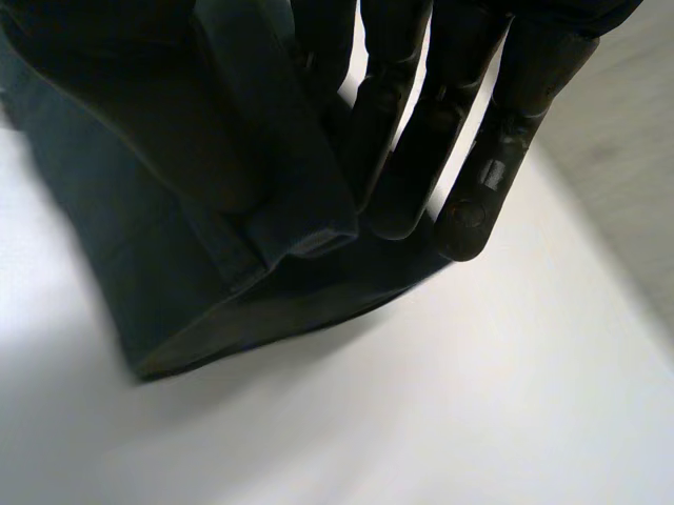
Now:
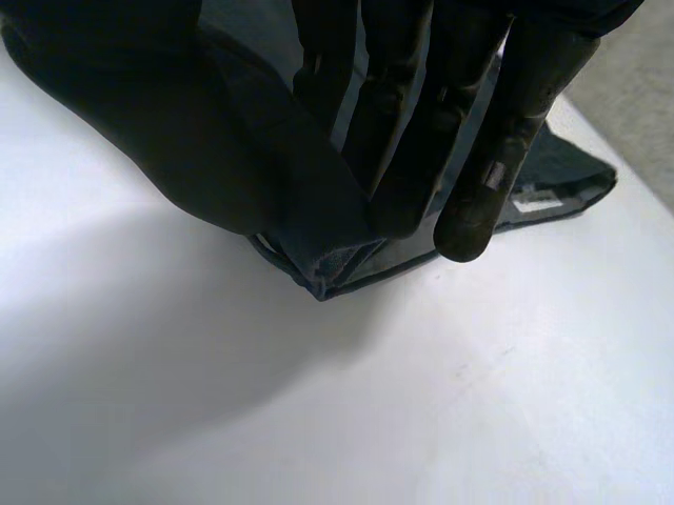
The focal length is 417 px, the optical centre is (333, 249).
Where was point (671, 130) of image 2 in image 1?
[581, 146]
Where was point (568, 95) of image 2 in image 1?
hidden
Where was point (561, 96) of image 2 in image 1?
hidden
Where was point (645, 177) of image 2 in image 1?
[558, 187]
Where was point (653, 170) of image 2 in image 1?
[565, 181]
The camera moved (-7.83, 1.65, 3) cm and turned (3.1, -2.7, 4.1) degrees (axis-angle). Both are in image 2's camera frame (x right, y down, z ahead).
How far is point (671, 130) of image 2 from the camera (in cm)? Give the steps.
In image 1: (581, 146)
Lens distortion: small
With the camera's turn undone = (581, 146) rotated by (-3.1, 2.7, -4.1) degrees = (597, 149)
Disparity in x = 597 - 671 = -74 px
Pixels from centre = 597 - 333 = 264 px
Depth = (focal length * move right - pixels from centre * move ahead) / disparity = (417 * (-7.83) - 264 * 3) / (-74) = (-3265.11 - 792) / (-74) = -4057.11 / (-74) = 54.8 cm
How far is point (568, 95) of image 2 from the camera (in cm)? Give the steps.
In image 1: hidden, so can't triangulate
Depth by eye ≈ 62.0 cm
